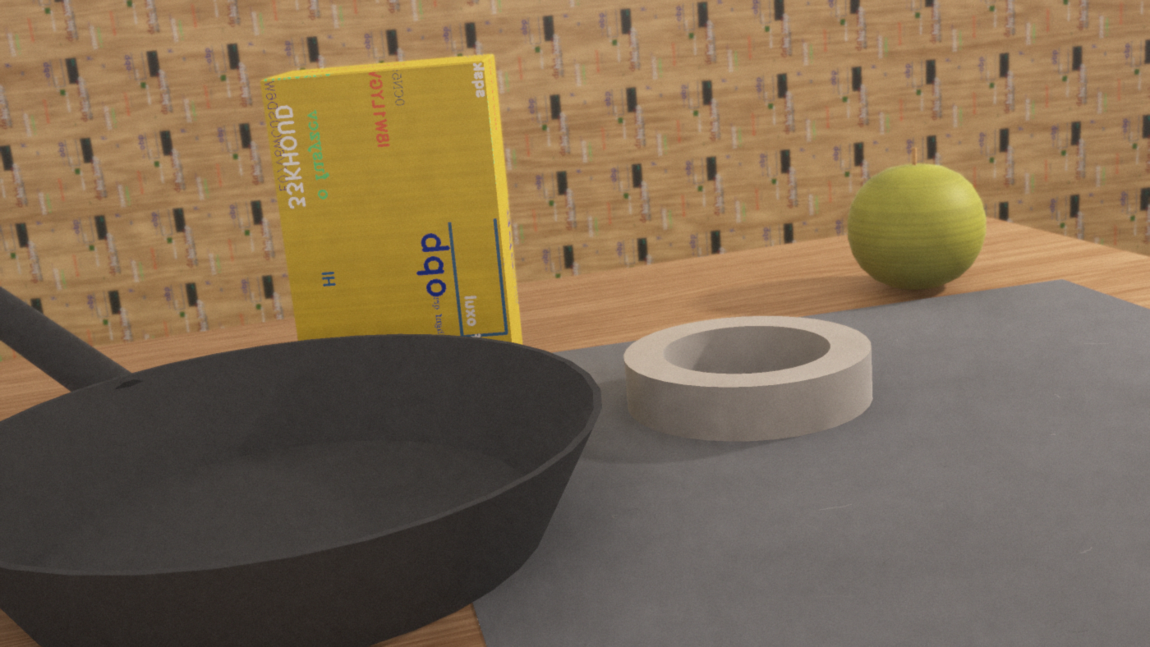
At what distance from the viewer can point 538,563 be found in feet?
1.429

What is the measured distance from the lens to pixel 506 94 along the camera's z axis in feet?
11.804

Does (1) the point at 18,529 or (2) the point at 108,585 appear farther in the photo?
(1) the point at 18,529

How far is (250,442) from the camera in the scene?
557 mm

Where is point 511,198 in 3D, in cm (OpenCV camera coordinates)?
(-18.4, -36.3, 367.3)

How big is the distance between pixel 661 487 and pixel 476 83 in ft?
0.666

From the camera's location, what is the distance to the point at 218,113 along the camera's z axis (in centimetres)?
354.5

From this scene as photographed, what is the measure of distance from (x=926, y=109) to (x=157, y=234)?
7.379 ft

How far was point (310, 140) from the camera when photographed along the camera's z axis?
1.890 ft

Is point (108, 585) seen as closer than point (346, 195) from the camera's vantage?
Yes

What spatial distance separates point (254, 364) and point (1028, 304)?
415 millimetres

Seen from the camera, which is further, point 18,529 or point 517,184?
point 517,184

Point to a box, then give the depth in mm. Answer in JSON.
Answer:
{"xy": [394, 199], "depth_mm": 582}

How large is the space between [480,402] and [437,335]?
0.042 metres

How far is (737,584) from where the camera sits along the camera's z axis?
16.09 inches

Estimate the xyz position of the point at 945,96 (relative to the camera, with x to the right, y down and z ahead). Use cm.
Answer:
(108.3, -66.3, 370.5)

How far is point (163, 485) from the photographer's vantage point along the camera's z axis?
0.528 m

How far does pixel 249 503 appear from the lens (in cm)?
50.1
